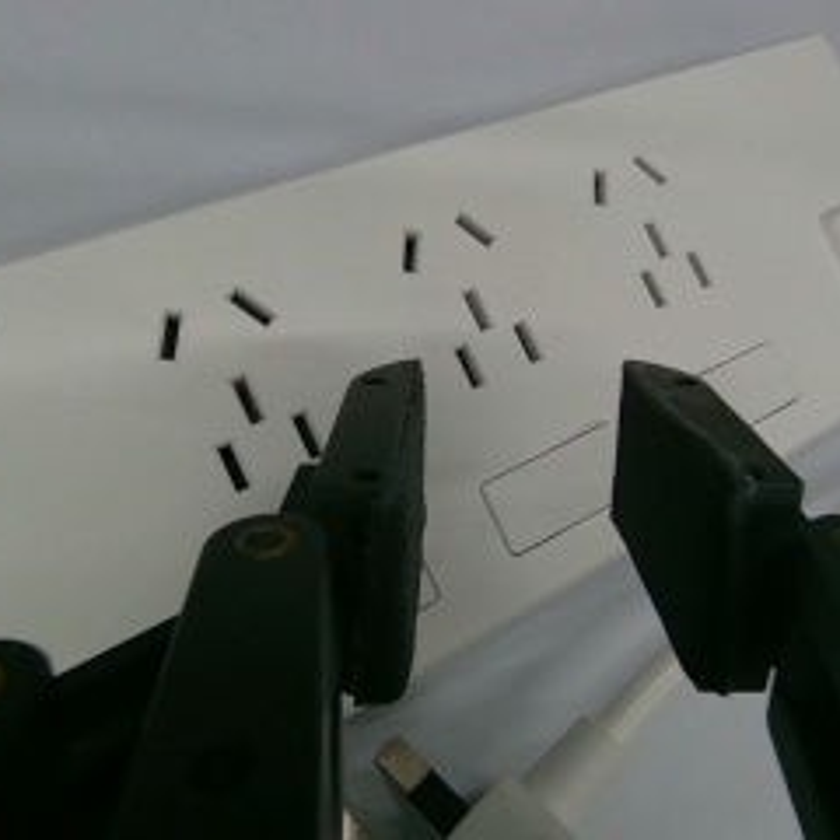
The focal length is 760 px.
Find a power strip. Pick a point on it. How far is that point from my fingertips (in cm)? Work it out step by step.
Where the fingertips would meet: at (537, 434), depth ≈ 11.2 cm
Power strip: at (673, 222), depth ≈ 15.7 cm
Ahead = object depth - fingertip depth = 15.7 - 11.2 = 4.5 cm
Right of the fingertips ≈ 3.2 cm
Down from the fingertips ≈ -4.3 cm
Distance = √(ahead² + right² + down²) = √(4.5² + 3.2² + (-4.3)²) = 7.0 cm
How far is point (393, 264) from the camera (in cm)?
13.5
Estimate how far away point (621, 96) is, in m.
0.160
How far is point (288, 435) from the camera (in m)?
0.123
